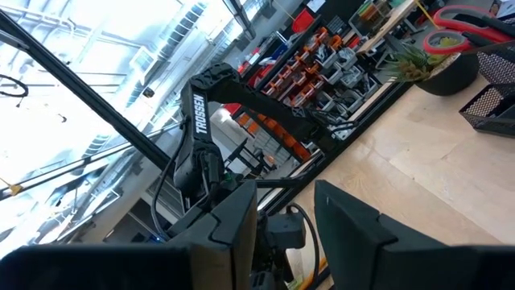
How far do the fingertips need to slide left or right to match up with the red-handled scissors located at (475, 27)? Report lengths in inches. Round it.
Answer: 10 in to the right, approximately.
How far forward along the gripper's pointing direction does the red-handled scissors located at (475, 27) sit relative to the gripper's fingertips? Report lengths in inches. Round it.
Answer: Roughly 10 in ahead of the tips.
